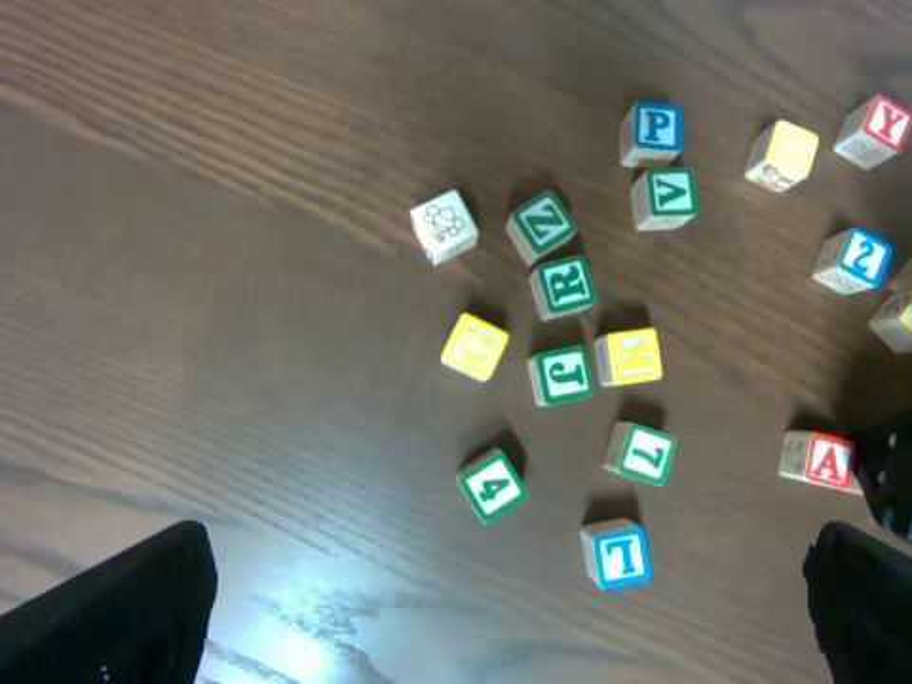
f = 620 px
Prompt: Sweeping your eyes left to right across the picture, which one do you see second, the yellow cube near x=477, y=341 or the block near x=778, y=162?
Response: the block

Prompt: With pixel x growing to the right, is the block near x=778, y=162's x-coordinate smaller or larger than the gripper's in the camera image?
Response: larger

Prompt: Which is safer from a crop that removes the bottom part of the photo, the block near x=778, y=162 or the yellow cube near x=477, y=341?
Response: the block

